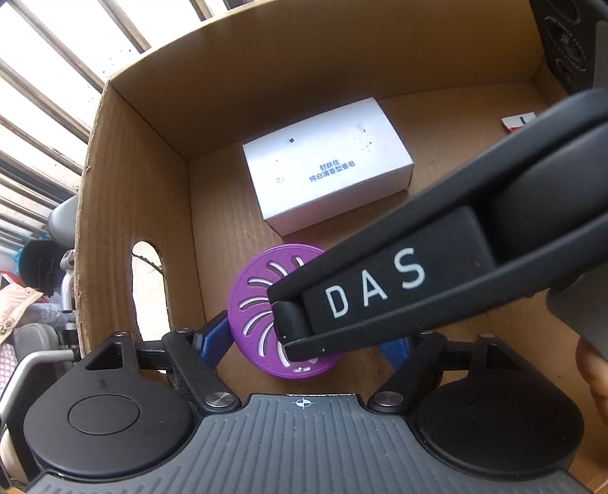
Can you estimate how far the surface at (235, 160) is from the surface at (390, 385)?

~0.178 m

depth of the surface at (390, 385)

~0.068 m

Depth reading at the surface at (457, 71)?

~0.157 m

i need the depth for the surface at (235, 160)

~0.193 m

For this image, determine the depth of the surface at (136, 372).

~0.067 m

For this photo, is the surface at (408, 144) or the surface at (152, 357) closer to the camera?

the surface at (152, 357)

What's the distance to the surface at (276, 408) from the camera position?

~0.060 m

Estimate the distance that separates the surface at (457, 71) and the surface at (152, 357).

~0.253 m

